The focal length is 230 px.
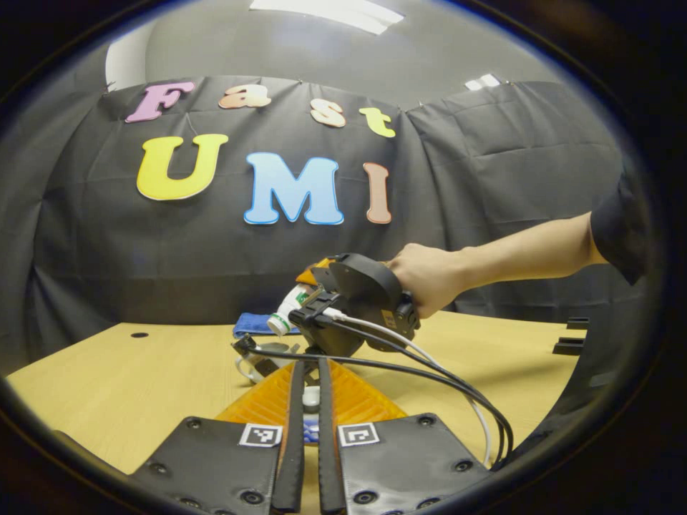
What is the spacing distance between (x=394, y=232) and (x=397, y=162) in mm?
443

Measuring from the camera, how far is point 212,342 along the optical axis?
48.5 centimetres

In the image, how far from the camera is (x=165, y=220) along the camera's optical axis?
0.568 metres

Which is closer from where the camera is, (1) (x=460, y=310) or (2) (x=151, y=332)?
(2) (x=151, y=332)

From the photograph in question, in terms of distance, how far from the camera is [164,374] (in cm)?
27.0

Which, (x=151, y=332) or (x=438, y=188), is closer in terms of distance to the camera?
(x=151, y=332)

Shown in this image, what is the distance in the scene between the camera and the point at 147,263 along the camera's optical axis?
530 mm

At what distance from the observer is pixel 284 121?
81.0 cm

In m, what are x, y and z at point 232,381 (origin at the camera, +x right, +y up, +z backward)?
(-0.181, -0.245, -0.305)

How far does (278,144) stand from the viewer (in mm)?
785

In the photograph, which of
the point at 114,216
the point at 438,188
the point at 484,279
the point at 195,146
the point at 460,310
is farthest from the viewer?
the point at 438,188

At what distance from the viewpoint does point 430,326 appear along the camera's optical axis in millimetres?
667

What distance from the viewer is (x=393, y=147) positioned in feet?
3.564

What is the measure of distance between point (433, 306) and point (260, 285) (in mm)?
600

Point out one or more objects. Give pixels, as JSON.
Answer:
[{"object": "small white lid", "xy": [311, 398]}]

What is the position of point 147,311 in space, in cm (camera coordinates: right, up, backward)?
(-64.9, -20.6, -53.6)

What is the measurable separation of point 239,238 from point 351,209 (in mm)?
455

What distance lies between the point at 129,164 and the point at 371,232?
1029 millimetres
